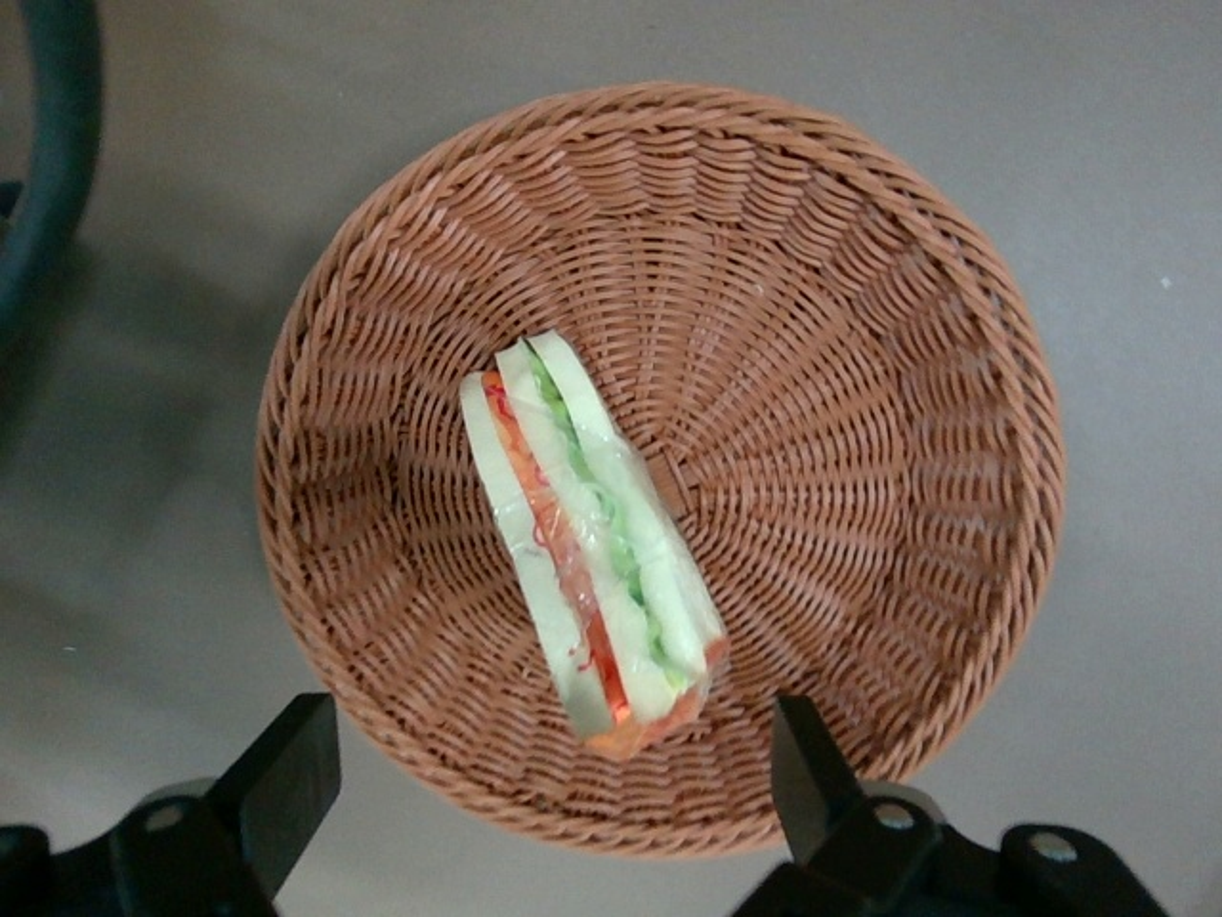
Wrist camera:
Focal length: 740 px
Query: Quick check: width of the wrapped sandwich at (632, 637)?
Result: roughly 2.0 in
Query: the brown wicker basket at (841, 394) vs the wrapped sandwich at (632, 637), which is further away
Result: the brown wicker basket
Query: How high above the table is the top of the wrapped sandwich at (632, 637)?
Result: roughly 5.0 in
